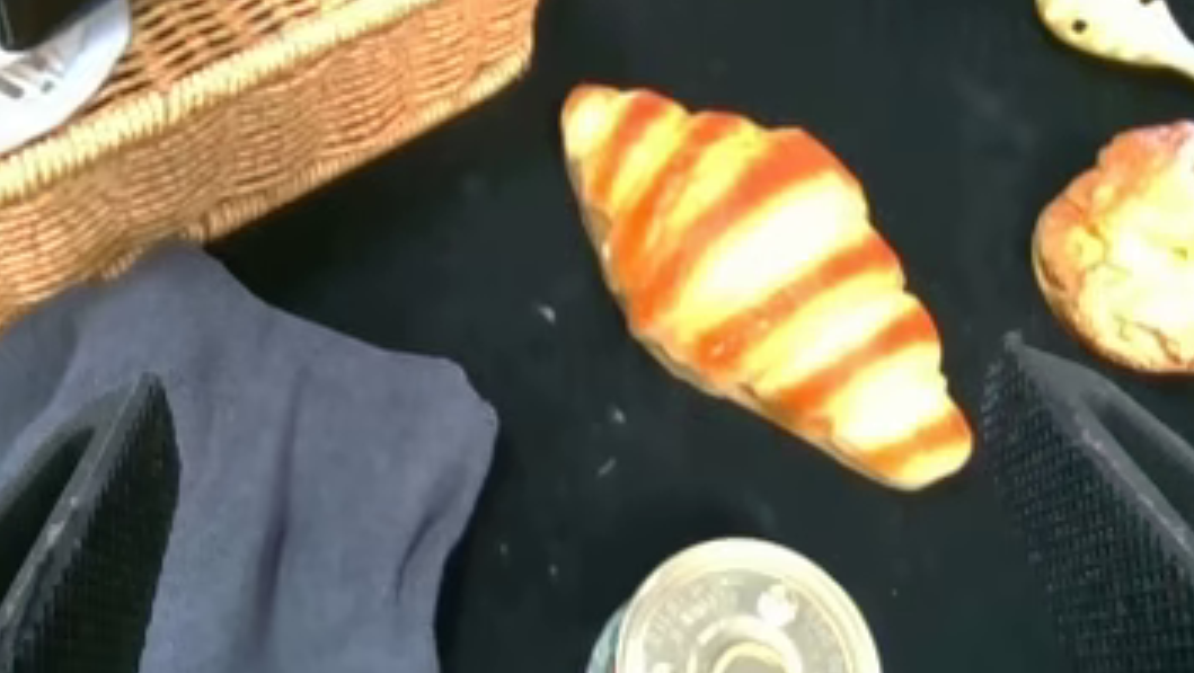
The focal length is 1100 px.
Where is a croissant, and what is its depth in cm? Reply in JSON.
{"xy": [749, 255], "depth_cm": 29.7}
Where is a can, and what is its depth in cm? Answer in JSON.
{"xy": [732, 671], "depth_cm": 25.9}
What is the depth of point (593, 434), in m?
0.312
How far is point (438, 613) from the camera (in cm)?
28.6
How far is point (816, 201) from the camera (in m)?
0.306
